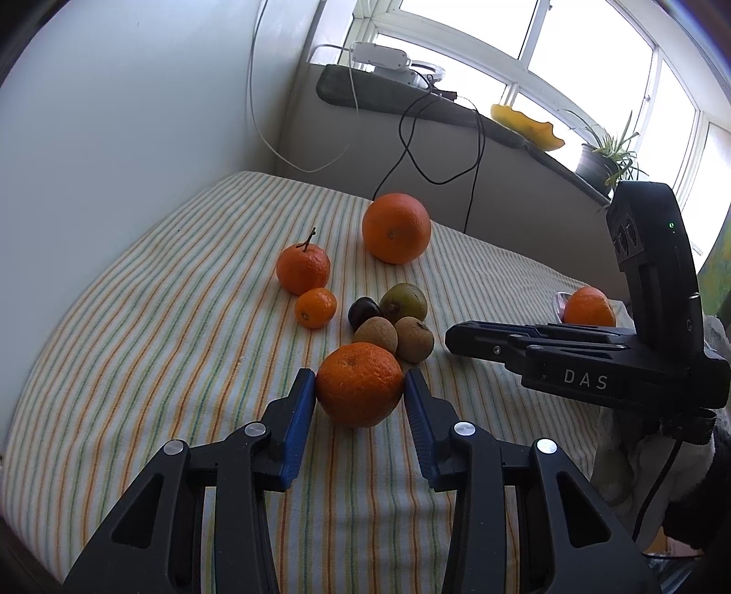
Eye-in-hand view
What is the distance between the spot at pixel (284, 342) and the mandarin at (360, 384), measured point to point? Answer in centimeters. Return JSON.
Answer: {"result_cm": 6.8}
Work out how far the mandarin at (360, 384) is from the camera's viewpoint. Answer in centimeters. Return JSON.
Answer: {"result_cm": 10.7}
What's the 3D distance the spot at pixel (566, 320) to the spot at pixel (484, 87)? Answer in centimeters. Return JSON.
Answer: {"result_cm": 126.1}
